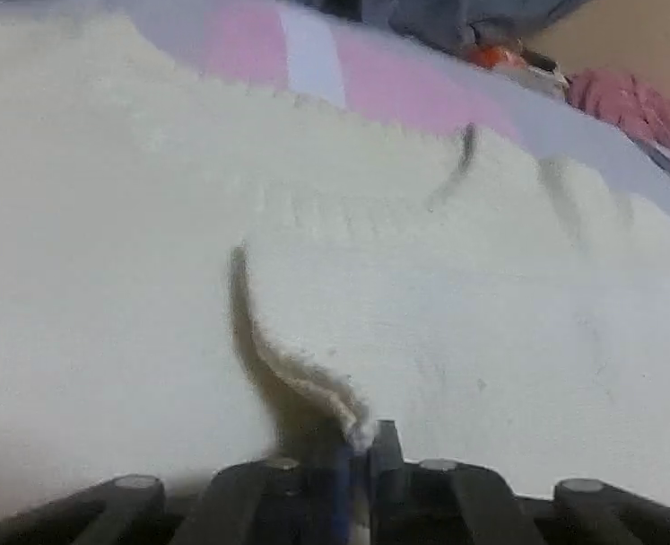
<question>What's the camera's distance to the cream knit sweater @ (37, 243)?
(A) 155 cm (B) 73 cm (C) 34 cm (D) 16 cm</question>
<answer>(D) 16 cm</answer>
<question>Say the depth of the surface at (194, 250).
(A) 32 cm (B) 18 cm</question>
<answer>(B) 18 cm</answer>
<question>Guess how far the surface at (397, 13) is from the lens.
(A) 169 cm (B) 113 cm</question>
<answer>(B) 113 cm</answer>
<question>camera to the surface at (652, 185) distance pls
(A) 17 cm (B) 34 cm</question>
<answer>(B) 34 cm</answer>
